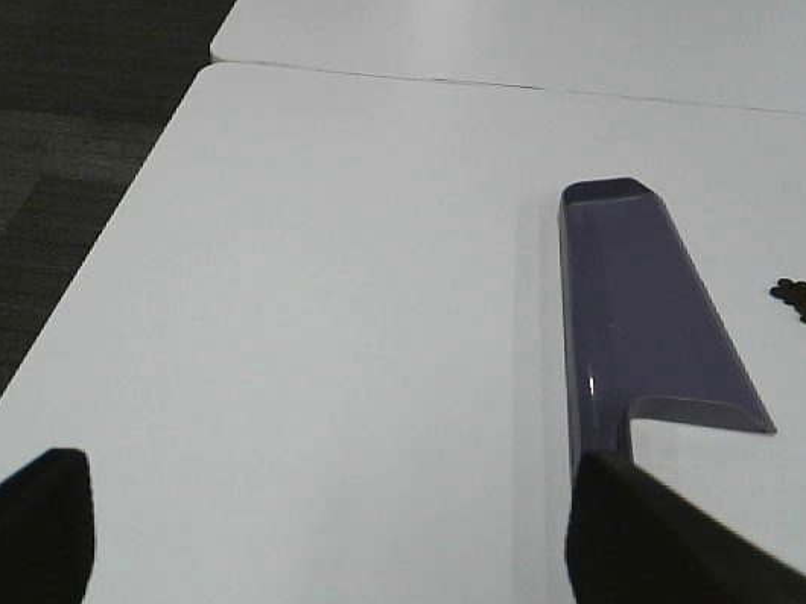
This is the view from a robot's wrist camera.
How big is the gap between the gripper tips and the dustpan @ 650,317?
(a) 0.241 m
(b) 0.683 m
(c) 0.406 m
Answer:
c
